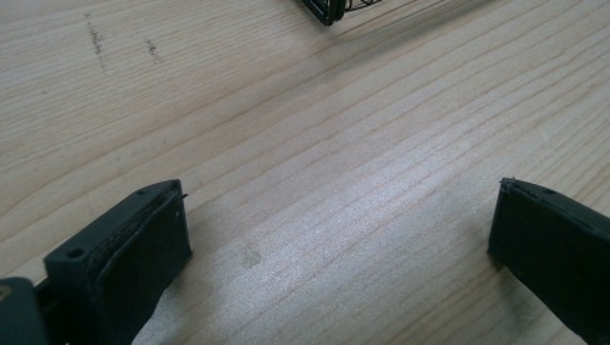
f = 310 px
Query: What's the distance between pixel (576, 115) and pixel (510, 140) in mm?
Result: 31
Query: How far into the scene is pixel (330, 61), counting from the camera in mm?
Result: 132
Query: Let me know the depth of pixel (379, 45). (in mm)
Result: 136
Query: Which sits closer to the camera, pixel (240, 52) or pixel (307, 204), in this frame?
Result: pixel (307, 204)
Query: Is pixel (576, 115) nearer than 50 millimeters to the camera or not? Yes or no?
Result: No
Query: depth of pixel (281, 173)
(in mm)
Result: 109
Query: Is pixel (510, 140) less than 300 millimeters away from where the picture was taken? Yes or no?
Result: Yes
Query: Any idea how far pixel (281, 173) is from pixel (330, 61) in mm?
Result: 56
